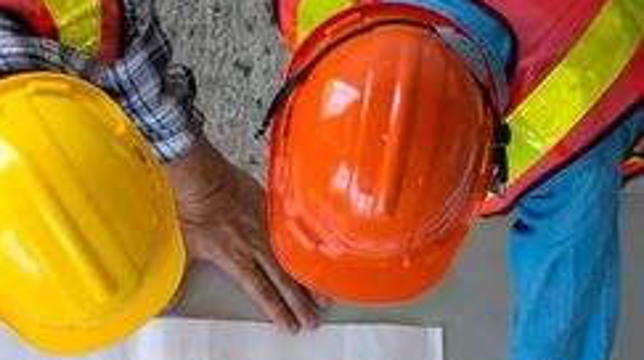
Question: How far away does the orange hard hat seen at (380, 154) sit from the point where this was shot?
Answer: Around 1.71 metres

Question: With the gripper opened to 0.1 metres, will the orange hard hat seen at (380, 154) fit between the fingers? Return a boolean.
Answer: False

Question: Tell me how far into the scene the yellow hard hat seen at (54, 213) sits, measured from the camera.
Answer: Around 1.68 metres

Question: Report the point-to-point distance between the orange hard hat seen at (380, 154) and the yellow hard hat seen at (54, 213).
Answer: Around 0.28 metres

